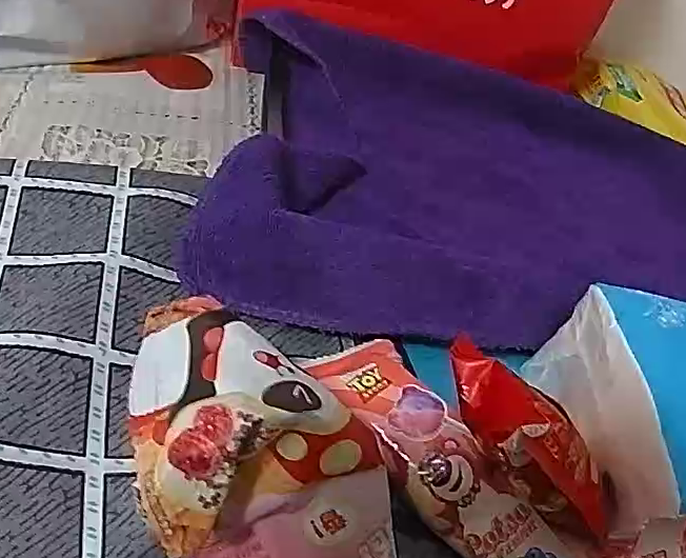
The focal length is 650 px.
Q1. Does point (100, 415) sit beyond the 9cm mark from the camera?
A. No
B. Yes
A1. B

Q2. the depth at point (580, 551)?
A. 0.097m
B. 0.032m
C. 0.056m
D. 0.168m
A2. D

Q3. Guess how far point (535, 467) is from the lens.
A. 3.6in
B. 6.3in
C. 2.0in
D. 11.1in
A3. B

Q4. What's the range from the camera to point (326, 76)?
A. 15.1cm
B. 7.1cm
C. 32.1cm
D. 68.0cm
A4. C

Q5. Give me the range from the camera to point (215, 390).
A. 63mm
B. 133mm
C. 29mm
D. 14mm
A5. B

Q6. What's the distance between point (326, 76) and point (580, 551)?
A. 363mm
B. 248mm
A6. B

